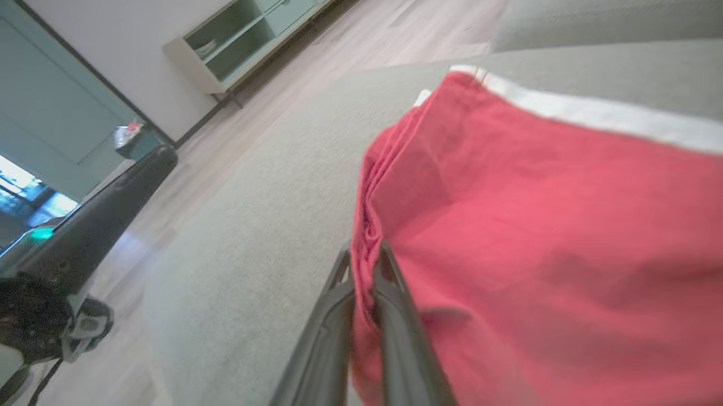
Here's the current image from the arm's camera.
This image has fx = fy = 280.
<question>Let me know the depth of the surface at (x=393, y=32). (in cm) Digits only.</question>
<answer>153.3</answer>
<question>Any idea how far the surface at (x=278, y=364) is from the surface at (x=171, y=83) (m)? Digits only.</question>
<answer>2.430</answer>
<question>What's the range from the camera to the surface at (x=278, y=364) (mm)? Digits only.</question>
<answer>193</answer>
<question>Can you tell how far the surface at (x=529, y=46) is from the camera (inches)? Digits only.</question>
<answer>16.1</answer>
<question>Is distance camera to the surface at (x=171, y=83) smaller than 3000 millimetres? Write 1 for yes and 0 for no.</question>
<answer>1</answer>
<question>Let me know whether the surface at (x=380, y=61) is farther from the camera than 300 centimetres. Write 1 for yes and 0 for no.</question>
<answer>0</answer>
